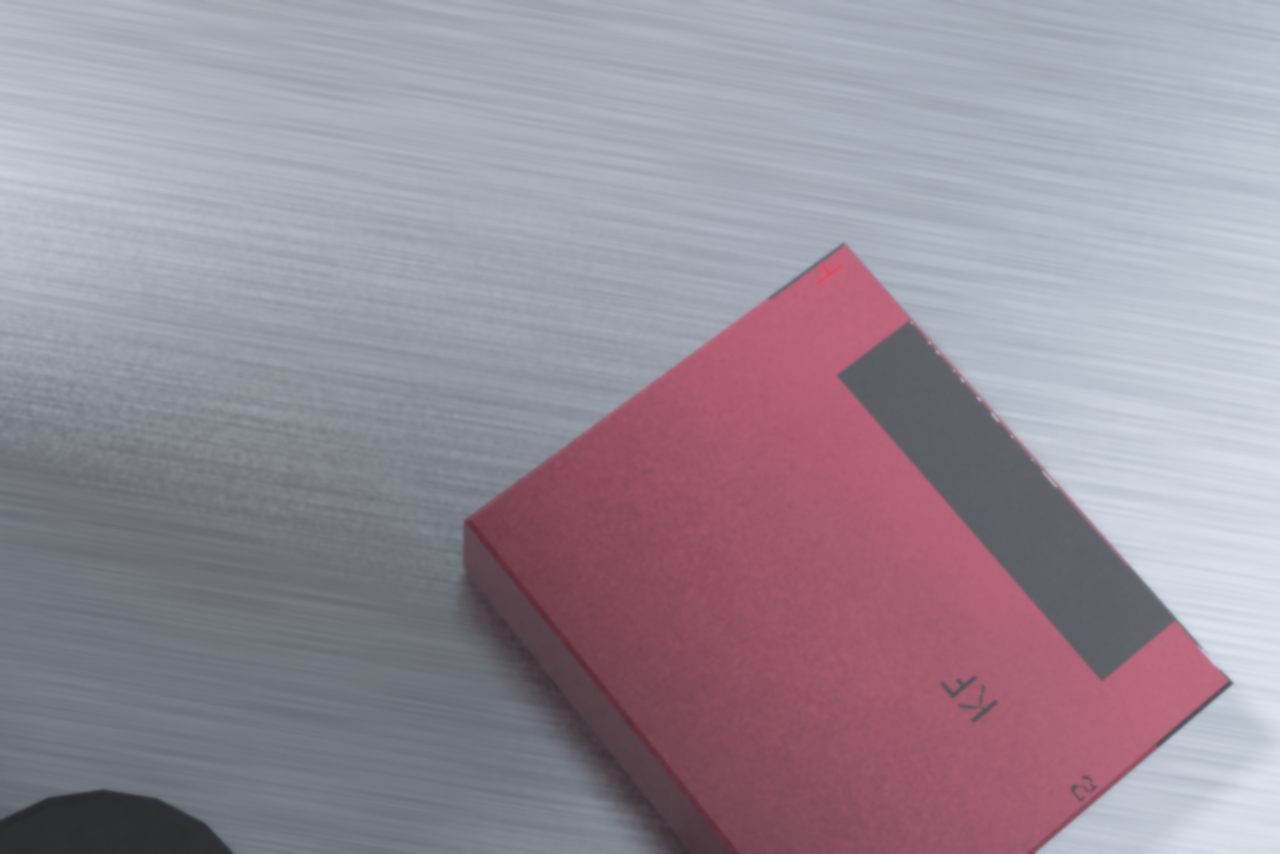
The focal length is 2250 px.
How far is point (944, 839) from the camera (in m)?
0.315
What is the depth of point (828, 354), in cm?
33.9
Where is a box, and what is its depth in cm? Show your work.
Pixel: (836, 596)
Edges: (635, 783), (1027, 449)
Size in pixels = sqrt((1027 - 635)^2 + (783 - 449)^2) = 515 px
True size: about 7.7 cm
Depth = focal length * true size / size in pixels = 2250 * 7.7 / 515 = 33.6 cm
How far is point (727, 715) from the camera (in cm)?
31.9
